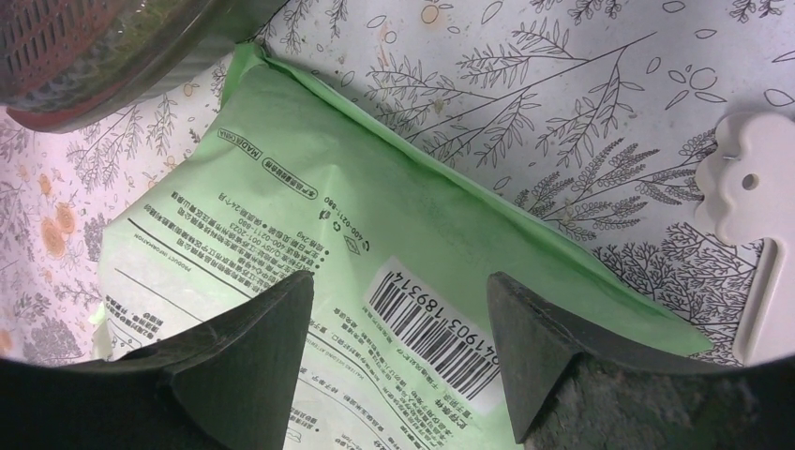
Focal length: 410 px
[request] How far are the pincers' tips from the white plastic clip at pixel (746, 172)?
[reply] 4.8 in
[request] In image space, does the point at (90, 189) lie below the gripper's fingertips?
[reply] no
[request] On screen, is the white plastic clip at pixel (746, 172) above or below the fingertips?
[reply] above
